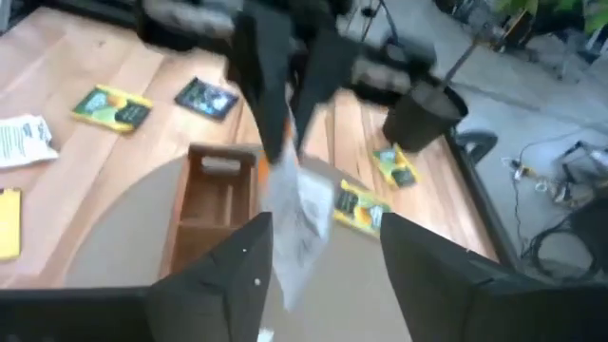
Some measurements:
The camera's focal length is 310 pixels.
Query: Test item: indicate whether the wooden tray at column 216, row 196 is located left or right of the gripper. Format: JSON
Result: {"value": "left"}
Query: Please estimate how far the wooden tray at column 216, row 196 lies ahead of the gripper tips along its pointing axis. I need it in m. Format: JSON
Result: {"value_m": 0.224}
